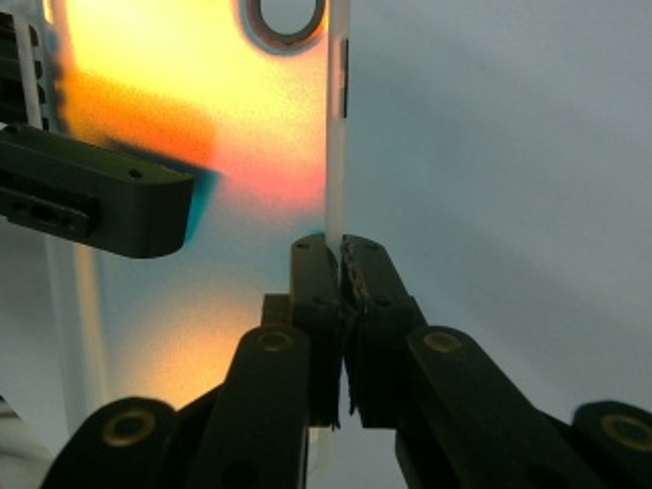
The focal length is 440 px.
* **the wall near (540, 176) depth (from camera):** 0.18 meters
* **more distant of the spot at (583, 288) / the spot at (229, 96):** the spot at (583, 288)
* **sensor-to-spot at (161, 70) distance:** 0.14 meters
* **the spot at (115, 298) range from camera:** 0.16 meters
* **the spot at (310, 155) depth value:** 0.14 meters
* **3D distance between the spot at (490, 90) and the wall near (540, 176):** 0.04 meters
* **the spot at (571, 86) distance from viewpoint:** 0.18 meters
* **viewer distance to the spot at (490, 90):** 0.19 meters
